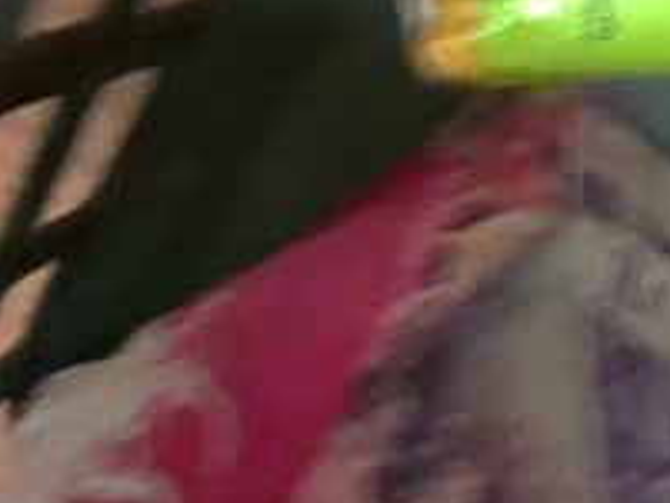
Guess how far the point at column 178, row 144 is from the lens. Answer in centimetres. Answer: About 16.5 cm from the camera.
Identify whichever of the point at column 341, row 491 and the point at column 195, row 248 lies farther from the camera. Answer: The point at column 195, row 248.
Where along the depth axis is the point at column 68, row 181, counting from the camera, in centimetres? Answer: Depth: 15.2 cm.
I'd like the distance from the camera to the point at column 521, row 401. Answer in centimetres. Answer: It's roughly 7.8 cm from the lens.
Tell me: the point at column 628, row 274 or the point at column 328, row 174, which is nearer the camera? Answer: Should be the point at column 628, row 274.
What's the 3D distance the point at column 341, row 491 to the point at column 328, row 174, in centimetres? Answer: I get 9.5 cm.
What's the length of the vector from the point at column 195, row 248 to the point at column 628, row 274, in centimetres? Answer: Roughly 9.7 cm in a straight line.
